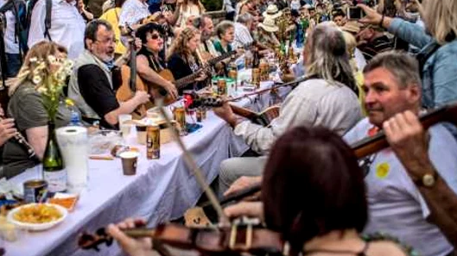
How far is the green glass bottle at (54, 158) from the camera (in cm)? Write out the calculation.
Edge pixels: (49, 123), (63, 191)
Actual size ~ 36.0 cm
Size in pixels = sqrt((63 - 49)**2 + (191 - 123)**2) = 69 px
Focal length ~ 470 px
Depth = focal length * actual size / size in pixels = 470 * 36.0 / 69 = 245.2 cm
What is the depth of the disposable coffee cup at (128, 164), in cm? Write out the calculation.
Edge pixels: (128, 150), (128, 175)
Actual size ~ 14.9 cm
Size in pixels = 175 - 150 = 25 px
Depth = focal length * actual size / size in pixels = 470 * 14.9 / 25 = 280.1 cm
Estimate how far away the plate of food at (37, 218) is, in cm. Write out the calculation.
Edge pixels: (6, 216), (66, 216)
Actual size ~ 26.7 cm
Size in pixels = 66 - 6 = 60 px
Depth = focal length * actual size / size in pixels = 470 * 26.7 / 60 = 209.2 cm
